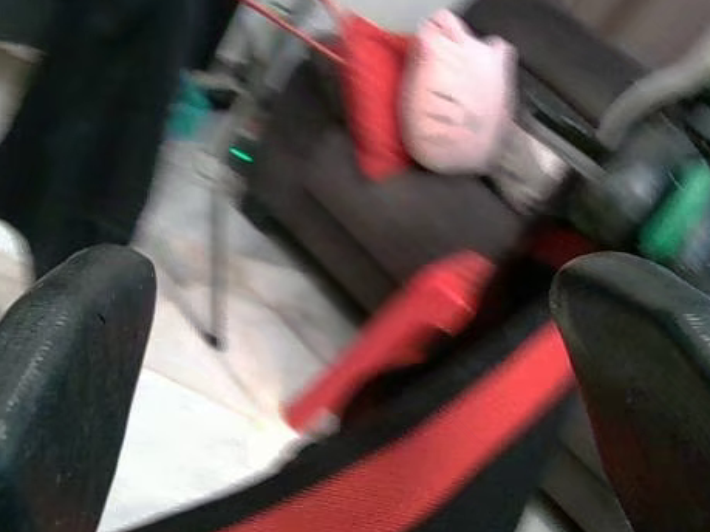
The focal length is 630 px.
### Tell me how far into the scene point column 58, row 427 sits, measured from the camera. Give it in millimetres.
64 millimetres

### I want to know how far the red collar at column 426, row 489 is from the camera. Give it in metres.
0.14 metres

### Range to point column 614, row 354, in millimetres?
87 millimetres

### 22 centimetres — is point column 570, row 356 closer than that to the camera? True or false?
true

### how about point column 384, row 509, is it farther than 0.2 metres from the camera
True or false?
false

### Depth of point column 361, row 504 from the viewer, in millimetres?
131 millimetres

